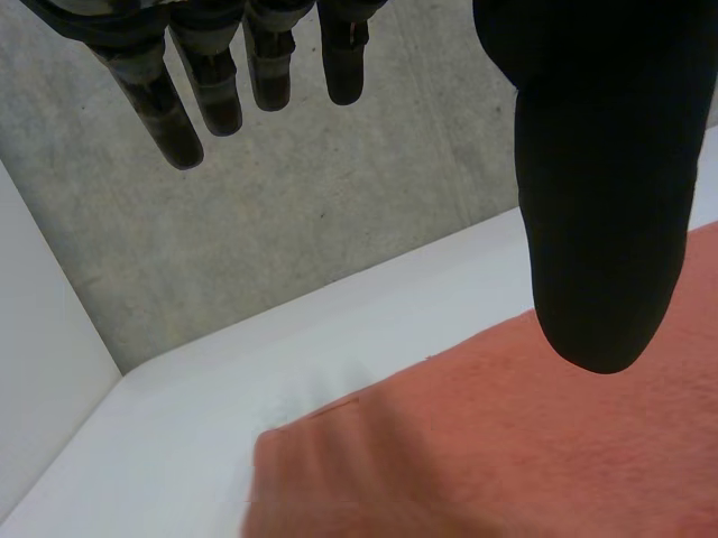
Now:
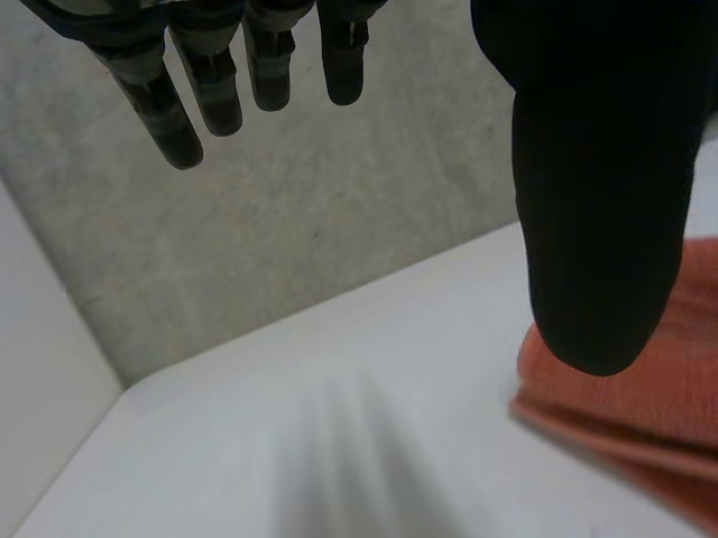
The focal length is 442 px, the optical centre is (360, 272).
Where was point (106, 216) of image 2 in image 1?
[106, 193]
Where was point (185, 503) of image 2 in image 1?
[201, 470]
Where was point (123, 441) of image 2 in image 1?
[126, 419]
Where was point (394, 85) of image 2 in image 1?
[403, 63]
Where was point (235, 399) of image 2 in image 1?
[245, 373]
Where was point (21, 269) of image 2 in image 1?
[17, 242]
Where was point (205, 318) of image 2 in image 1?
[208, 301]
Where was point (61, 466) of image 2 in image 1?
[58, 446]
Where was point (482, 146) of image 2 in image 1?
[491, 126]
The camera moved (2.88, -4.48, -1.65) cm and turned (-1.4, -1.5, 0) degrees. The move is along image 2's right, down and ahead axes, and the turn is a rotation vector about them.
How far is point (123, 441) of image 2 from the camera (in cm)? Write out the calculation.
Match in image 1: (126, 419)
Lens distortion: small
Corrected for the turn = (126, 419) rotated by (1.4, 1.5, 0) degrees = (142, 405)
Shift in y = 405 - 441 = -36 px
Pixels from centre = 405 - 272 = 133 px
Depth = (focal length · move down - pixels from centre · move ahead) / shift = (442 · (-4.48) - 133 · (-1.65)) / (-36) = (-1980.16 - (-219.45)) / (-36) = -1760.71 / (-36) = 48.9 cm
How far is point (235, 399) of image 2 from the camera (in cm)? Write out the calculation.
Match in image 1: (245, 373)
Lens distortion: small
Corrected for the turn = (245, 373) rotated by (1.4, 1.5, 0) degrees = (258, 361)
Shift in y = 361 - 399 = -38 px
Pixels from centre = 361 - 272 = 89 px
Depth = (focal length · move down - pixels from centre · move ahead) / shift = (442 · (-4.48) - 89 · (-1.65)) / (-38) = (-1980.16 - (-146.85)) / (-38) = -1833.31 / (-38) = 48.2 cm
